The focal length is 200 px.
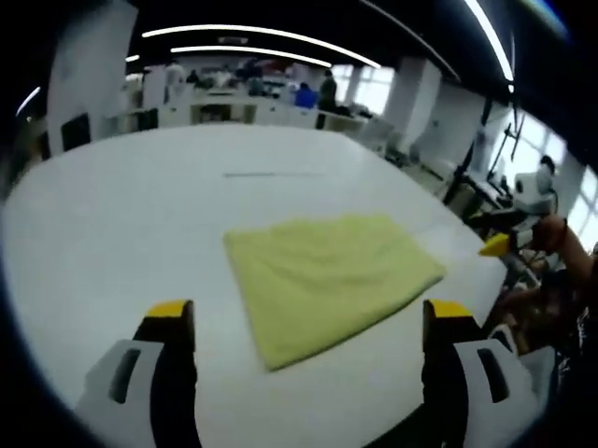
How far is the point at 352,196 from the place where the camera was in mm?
509

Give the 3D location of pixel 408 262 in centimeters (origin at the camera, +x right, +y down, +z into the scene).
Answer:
(19.8, 8.4, 34.2)

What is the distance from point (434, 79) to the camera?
299.0 centimetres

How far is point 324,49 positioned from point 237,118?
366.6 centimetres

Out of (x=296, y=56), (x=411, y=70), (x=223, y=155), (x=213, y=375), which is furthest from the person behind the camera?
(x=296, y=56)

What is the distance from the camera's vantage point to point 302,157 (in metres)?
0.67

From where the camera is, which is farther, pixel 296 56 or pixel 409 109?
pixel 296 56

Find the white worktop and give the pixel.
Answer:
[121, 215]

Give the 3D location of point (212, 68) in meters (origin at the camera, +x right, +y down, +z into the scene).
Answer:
(-2.736, -4.398, 4.053)

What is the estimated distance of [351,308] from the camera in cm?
24.7

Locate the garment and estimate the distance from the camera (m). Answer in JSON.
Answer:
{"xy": [327, 275], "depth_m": 0.285}

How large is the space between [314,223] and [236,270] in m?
0.17

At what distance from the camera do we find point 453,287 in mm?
304

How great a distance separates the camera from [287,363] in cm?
17.5

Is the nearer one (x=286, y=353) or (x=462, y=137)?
(x=286, y=353)

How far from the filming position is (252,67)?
448.6 cm

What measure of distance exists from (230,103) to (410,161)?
310.4 centimetres

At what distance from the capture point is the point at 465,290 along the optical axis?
0.30 metres

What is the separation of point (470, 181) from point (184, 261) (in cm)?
92.7
